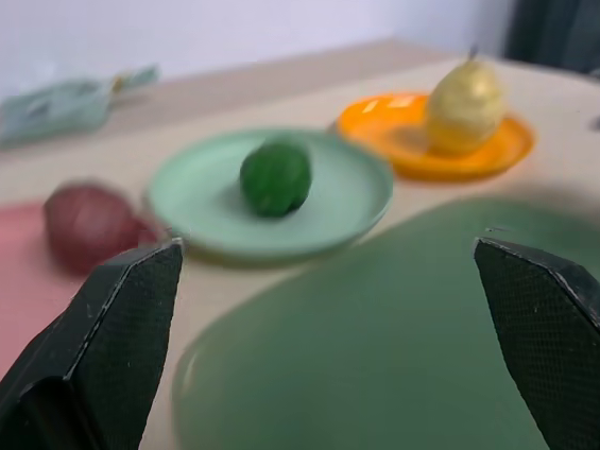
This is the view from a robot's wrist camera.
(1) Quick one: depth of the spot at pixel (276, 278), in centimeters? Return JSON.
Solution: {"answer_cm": 26.3}
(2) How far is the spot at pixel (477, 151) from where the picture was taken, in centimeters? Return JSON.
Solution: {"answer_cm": 41.2}
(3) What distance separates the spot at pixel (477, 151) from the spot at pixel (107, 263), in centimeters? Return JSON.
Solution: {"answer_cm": 40.3}
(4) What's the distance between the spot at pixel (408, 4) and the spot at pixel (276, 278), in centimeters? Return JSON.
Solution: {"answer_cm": 81.8}
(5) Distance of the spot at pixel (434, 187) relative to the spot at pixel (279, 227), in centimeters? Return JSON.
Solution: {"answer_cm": 14.8}
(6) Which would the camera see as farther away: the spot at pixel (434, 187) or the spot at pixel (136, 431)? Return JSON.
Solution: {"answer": "spot at pixel (434, 187)"}
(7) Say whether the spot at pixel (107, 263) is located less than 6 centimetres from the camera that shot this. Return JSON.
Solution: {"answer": false}
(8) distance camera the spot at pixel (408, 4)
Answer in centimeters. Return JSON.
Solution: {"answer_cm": 86.8}
